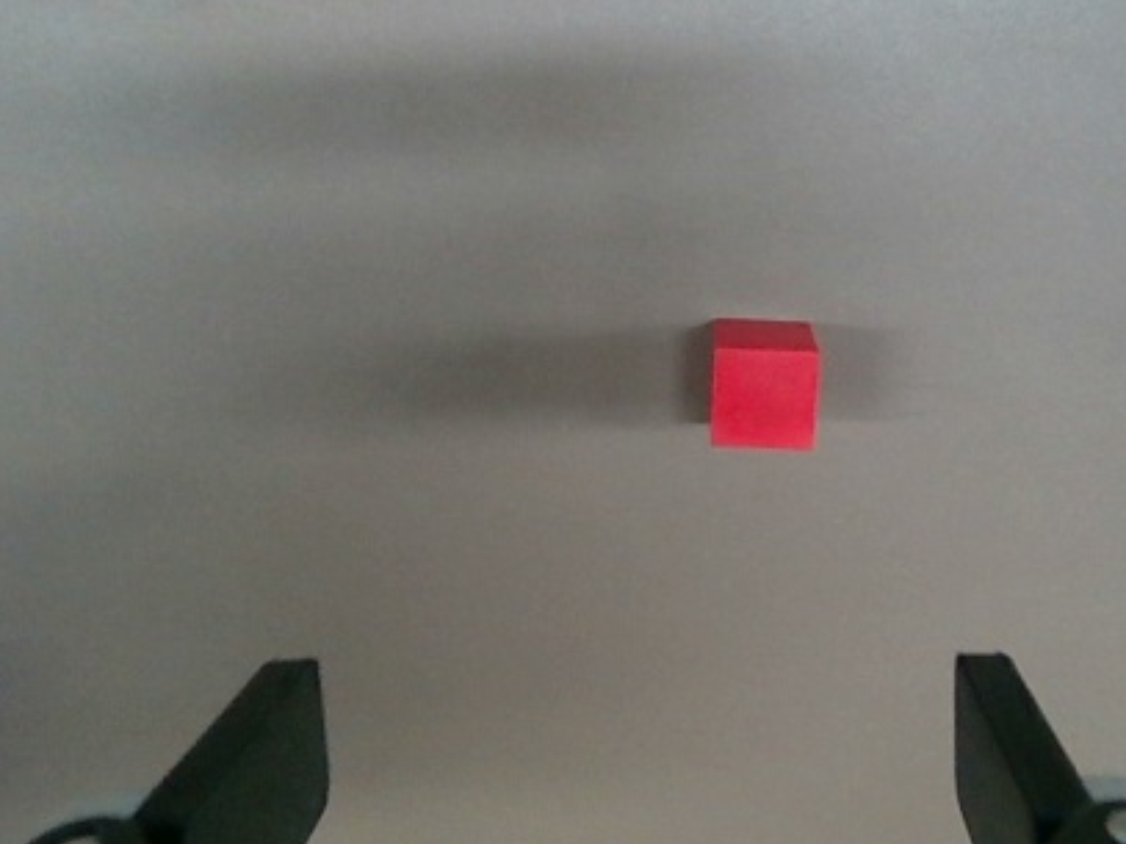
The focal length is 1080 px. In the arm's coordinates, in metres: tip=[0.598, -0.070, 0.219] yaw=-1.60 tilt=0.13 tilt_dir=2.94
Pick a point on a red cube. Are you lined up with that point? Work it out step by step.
Red cube: at (764, 361)
Spot straight below the gripper: (688, 300)
Offset right in the image ≈ 0.025 m
Offset up in the image ≈ -0.012 m
Image right, in the arm's axes = (cos(yaw), sin(yaw)) = (cos(-1.60), sin(-1.60)) = (-0.029, -1.000)
Image up, in the arm's axes = (-sin(yaw), cos(yaw)) = (1.000, -0.029)
Move = offset right × image right + offset up × image up = 0.025 × (-0.029, -1.000) + (-0.012) × (1.000, -0.029) = (-0.013, -0.025) m
Goal = tip + move = (0.598, -0.070) + (-0.013, -0.025) = (0.585, -0.095) m
Length of the move = √((-0.013)² + (-0.025)²) = 0.028 m
Lined up (within 0.02 m)? 0.028 ≥ 0.02, so no
